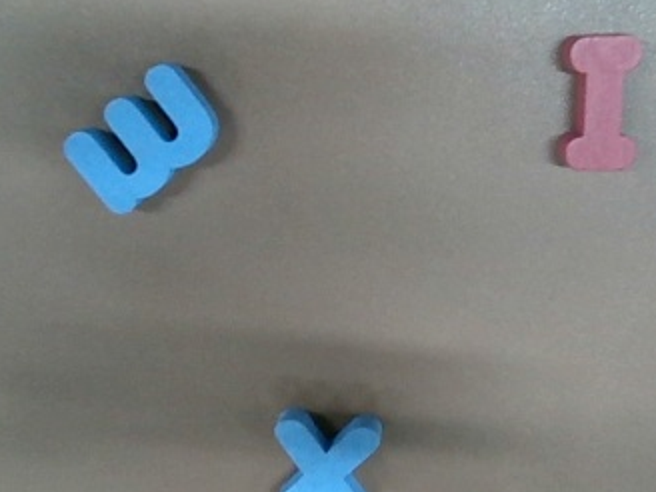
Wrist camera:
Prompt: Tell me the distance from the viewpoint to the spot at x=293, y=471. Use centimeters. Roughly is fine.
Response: About 22 centimeters.

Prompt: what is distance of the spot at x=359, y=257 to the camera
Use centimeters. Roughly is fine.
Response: About 20 centimeters.

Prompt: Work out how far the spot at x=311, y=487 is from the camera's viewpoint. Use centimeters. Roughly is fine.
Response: About 22 centimeters.

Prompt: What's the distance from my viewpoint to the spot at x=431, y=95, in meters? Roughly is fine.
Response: About 0.19 meters.

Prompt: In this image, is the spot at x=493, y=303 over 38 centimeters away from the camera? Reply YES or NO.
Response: NO.

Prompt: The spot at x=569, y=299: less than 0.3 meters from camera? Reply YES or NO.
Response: YES.

